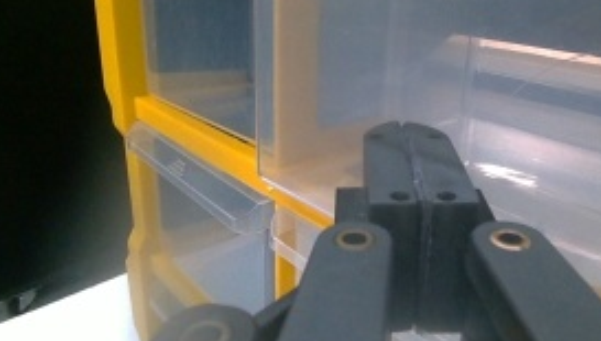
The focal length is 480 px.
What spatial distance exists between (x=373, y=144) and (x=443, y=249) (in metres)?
0.040

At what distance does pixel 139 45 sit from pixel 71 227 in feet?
3.792

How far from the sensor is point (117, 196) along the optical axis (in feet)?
4.343

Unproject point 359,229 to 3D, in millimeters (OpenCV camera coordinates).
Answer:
(9, 9, 74)

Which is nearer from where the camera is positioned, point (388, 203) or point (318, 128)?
point (388, 203)

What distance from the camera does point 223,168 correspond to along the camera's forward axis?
20.3cm

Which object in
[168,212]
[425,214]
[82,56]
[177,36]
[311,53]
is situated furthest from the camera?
[82,56]

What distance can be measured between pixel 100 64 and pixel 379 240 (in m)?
1.231

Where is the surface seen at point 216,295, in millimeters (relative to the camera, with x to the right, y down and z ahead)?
(-40, 62, 250)

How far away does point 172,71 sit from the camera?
0.797 feet

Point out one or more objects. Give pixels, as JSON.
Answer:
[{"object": "clear drawer", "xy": [511, 91]}]

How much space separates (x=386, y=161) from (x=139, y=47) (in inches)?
7.49

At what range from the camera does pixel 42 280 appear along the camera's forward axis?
1.295 meters

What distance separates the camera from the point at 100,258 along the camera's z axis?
53.65 inches

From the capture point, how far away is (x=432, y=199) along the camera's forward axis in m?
0.082

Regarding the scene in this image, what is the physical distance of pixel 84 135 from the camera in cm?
121.3

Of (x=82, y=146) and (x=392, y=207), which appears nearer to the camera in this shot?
(x=392, y=207)

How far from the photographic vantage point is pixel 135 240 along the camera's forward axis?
298 millimetres
